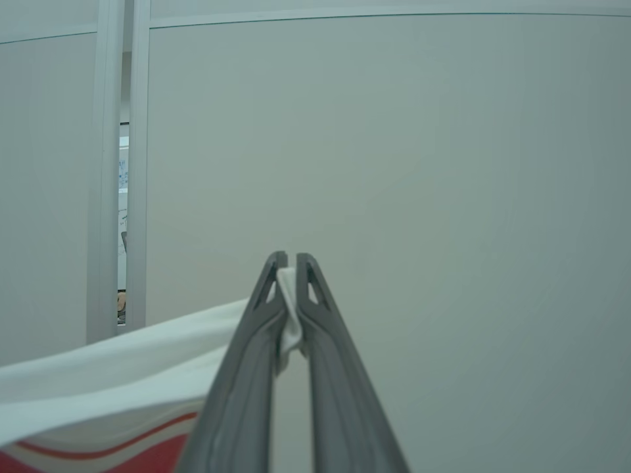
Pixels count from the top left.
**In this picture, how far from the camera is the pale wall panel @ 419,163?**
48.3 centimetres.

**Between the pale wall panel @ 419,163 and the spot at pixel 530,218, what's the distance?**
16.8 centimetres.

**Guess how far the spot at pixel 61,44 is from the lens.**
49.4 centimetres.

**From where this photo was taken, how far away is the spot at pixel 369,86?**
48.8 centimetres.

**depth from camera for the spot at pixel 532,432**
46.5 centimetres.

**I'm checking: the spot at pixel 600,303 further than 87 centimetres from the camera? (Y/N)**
N.

